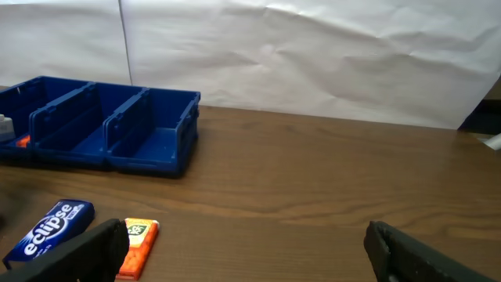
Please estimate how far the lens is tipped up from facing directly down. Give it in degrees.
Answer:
60
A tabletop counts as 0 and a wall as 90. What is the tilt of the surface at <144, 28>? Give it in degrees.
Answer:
89
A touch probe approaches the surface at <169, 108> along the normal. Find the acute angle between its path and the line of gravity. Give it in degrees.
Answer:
88
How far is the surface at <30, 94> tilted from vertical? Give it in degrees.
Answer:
3
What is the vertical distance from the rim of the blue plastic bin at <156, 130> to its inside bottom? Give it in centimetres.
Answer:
8.1
